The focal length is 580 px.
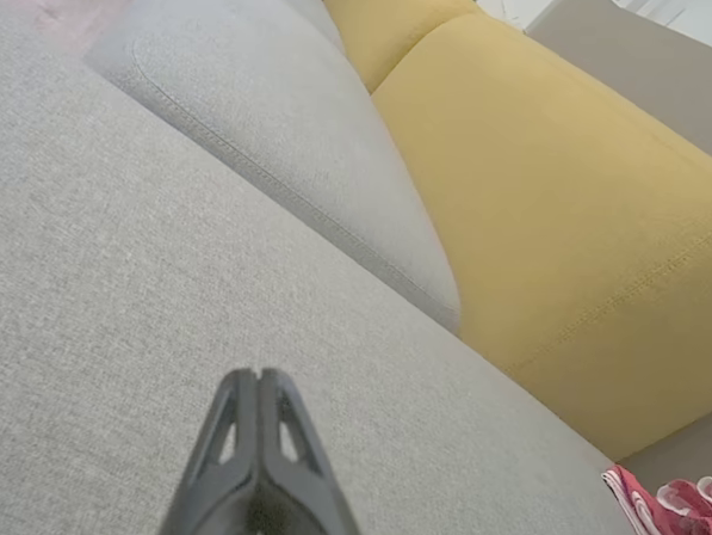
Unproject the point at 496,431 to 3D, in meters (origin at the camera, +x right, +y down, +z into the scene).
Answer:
(0.101, 0.120, 0.437)

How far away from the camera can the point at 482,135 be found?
1.15 m

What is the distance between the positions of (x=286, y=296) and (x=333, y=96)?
0.71 m

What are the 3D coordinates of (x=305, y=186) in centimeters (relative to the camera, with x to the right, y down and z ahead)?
(-5.8, -9.0, 67.4)

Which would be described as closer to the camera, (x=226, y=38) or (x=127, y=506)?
(x=127, y=506)

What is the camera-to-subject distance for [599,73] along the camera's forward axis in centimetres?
158.5

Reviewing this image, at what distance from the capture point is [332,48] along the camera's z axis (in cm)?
144.0

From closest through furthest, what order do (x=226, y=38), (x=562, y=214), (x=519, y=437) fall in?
(x=519, y=437) < (x=226, y=38) < (x=562, y=214)

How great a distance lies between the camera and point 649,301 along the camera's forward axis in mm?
756

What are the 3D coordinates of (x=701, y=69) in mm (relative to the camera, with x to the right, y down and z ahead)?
(685, -391, 1332)

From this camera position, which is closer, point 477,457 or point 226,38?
point 477,457

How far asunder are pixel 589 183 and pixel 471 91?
0.47 meters

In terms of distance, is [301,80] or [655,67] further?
[655,67]

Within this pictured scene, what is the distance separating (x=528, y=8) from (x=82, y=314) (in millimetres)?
2068

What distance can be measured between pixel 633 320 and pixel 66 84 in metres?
0.68

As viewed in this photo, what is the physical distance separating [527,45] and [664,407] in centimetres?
80.9

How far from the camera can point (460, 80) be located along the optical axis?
1.34 m

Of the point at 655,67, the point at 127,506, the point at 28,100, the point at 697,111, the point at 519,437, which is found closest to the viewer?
the point at 127,506

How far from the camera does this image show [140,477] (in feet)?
0.61

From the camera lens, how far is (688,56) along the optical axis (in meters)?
1.38

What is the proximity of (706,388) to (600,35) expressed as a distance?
1135 mm

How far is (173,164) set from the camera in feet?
1.23

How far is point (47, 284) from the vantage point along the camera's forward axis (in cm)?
21.2
